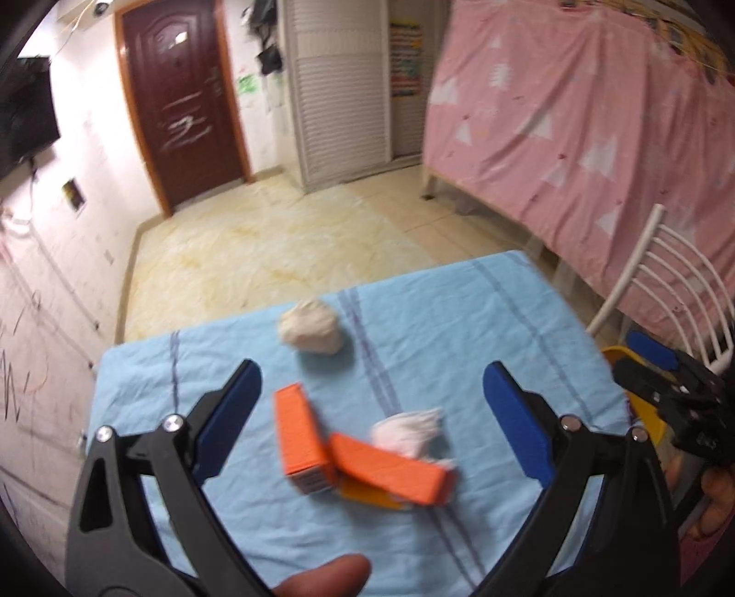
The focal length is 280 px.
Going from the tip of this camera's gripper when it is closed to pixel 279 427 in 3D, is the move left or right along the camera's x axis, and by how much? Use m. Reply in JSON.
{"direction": "left", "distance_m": 0.062}

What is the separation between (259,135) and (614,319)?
9.388 ft

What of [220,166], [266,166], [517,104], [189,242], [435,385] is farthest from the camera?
[266,166]

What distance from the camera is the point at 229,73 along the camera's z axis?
1519 mm

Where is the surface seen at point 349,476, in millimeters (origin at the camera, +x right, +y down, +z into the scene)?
(-16, 131, 168)

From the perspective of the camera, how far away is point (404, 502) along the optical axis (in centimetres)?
15.3

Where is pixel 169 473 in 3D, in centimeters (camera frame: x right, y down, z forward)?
(-4.9, 4.4, 4.4)

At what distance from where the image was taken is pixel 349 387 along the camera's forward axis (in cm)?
23.4

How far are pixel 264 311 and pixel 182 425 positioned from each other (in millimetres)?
237

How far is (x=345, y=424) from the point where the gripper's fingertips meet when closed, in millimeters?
110

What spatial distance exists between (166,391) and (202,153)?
7.912 feet

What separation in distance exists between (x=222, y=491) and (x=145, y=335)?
1.49m

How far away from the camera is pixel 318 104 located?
1.61m

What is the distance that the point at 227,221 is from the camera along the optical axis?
1.85 m

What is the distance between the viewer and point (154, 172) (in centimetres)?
167.8

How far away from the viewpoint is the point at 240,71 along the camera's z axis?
1553 millimetres

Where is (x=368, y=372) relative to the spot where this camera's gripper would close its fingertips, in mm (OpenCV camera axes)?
(-3, 38, 112)

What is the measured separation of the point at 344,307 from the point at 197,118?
7.861 feet

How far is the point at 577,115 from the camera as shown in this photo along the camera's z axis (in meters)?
0.84

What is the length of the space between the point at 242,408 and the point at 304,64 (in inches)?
78.77

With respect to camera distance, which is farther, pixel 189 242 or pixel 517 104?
pixel 189 242

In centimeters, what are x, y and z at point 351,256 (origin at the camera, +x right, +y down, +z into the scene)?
(-10.9, -17.9, 151.6)

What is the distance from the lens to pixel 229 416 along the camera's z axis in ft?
0.26

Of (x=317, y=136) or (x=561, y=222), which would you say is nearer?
(x=561, y=222)

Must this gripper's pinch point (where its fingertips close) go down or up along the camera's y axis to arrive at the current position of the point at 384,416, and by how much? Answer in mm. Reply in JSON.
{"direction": "down", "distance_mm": 68}

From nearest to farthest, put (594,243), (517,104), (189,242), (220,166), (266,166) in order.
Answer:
(594,243) → (517,104) → (189,242) → (220,166) → (266,166)
